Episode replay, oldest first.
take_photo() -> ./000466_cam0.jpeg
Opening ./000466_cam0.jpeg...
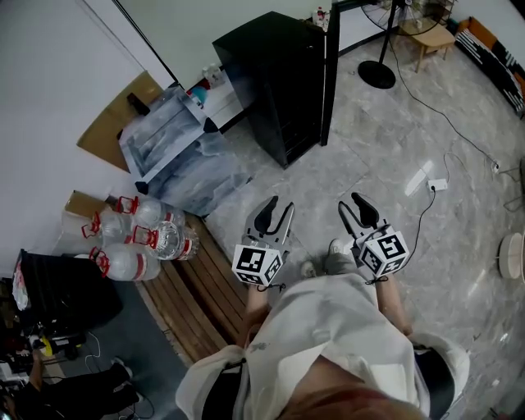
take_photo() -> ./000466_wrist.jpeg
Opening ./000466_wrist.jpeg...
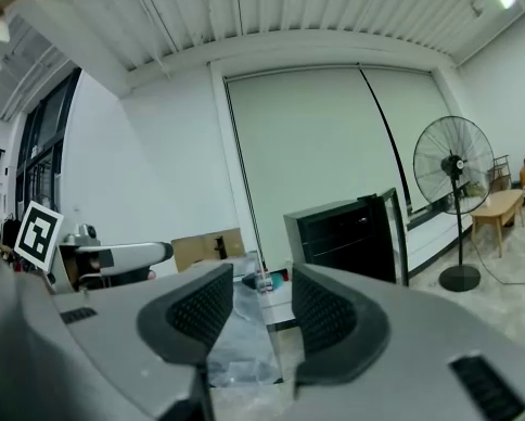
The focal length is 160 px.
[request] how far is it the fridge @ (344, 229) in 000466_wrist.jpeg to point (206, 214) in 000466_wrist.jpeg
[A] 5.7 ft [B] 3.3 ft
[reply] B
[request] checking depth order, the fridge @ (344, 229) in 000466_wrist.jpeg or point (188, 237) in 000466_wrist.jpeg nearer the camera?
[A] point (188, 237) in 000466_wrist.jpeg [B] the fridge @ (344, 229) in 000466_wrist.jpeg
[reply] B
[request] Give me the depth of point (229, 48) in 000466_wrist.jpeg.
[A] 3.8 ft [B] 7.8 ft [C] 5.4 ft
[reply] A
